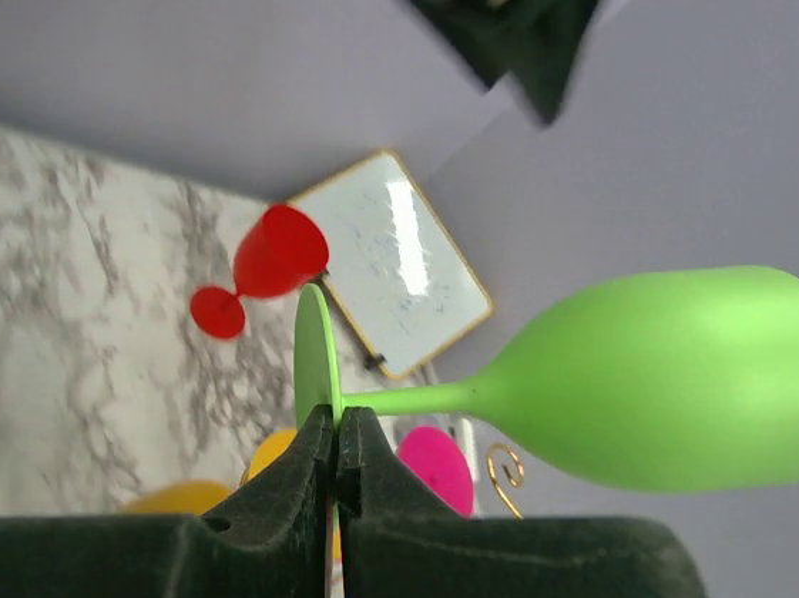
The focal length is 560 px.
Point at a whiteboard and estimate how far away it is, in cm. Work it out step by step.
Pixel: (400, 281)
Opposite edges: (333, 177), (443, 346)
Span in pixels = √((443 − 333)² + (346 − 177)²) = 202 px
Real span ≈ 29.8 cm
Depth = focal length × real span ÷ span in pixels = 560 × 29.8 ÷ 202 = 82.6 cm
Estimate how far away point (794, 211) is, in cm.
59.4
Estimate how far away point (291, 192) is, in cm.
88.9
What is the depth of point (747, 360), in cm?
16.2
